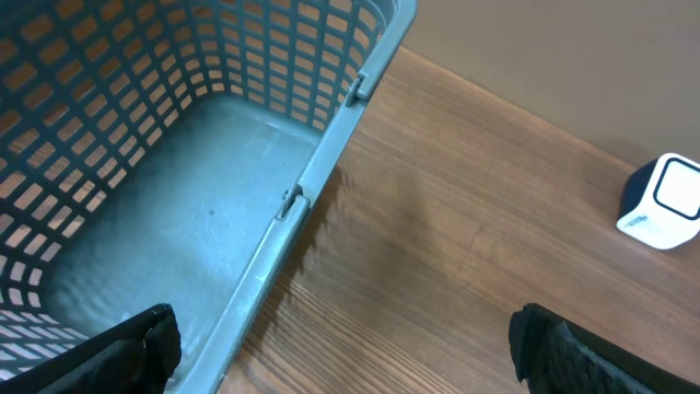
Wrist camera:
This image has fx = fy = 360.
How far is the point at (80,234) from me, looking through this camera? Looks like 43.5 centimeters.
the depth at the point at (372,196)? 53.7 centimeters from the camera.
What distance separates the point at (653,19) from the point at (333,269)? It's about 55.0 centimeters.
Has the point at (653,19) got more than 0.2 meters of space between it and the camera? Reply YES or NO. YES
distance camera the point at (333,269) Approximately 47.6 centimeters.
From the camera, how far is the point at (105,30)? About 34.4 centimeters from the camera.
